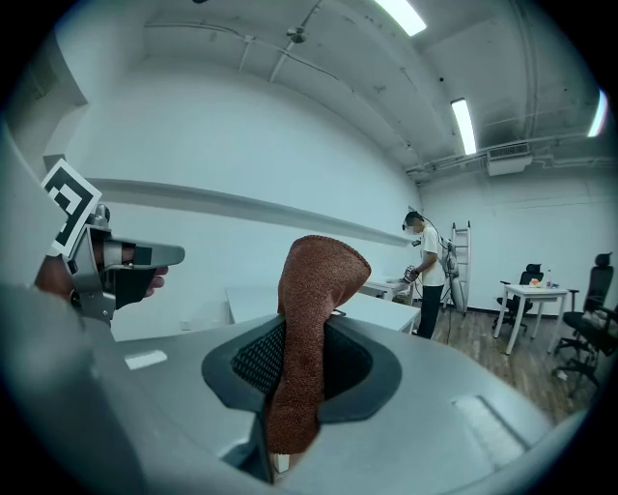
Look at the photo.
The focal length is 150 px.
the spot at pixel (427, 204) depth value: 2.91 m
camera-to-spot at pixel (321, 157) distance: 1.49 m
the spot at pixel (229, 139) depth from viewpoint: 1.00 m
